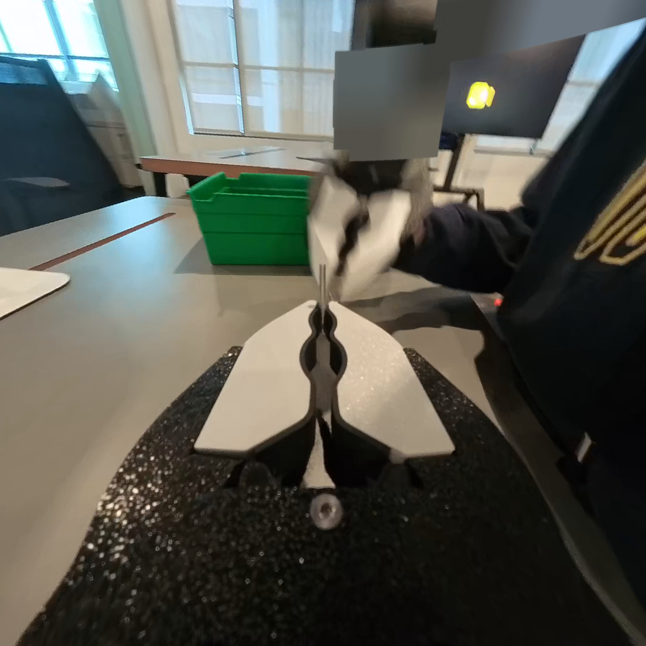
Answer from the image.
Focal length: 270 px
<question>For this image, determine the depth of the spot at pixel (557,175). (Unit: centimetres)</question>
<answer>Approx. 22.9 cm.</answer>
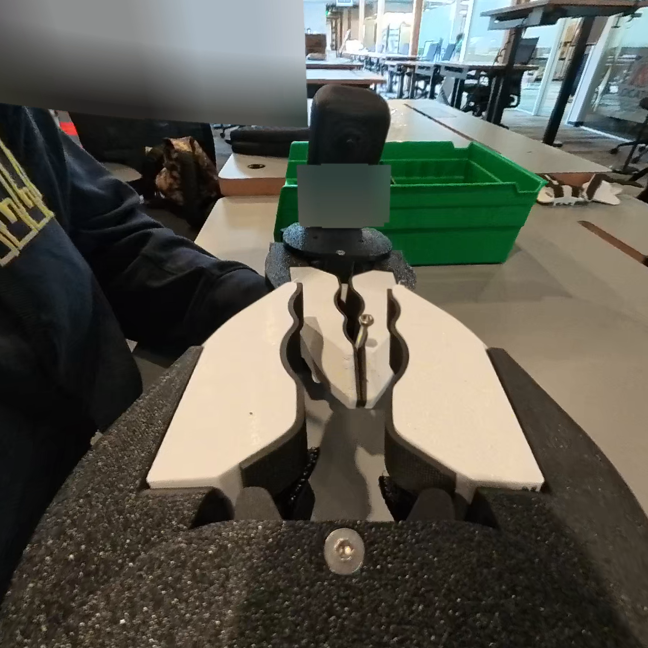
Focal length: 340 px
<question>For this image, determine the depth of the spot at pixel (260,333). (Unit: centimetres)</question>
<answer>Approx. 9.9 cm.</answer>
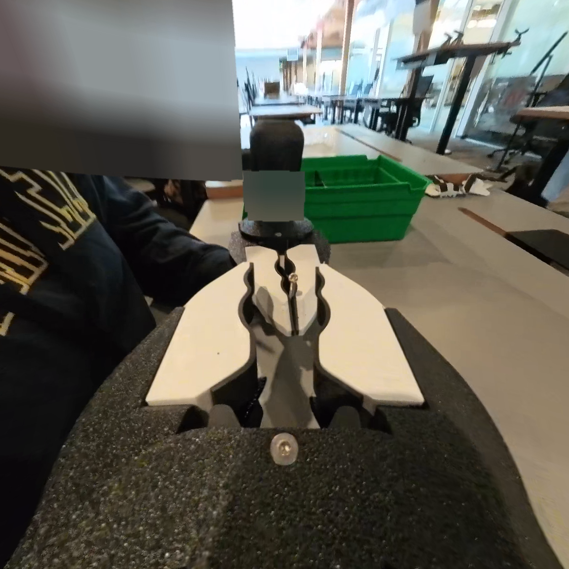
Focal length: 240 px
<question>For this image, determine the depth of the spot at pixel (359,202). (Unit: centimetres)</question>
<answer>Approx. 37.2 cm.</answer>
